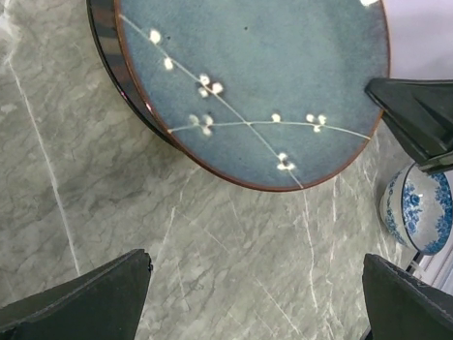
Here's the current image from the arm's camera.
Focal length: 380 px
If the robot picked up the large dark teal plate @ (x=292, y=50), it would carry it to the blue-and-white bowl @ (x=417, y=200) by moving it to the right in the frame.
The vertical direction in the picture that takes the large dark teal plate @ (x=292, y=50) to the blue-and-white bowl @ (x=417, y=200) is down.
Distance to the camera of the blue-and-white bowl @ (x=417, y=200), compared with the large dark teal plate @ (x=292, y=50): farther.
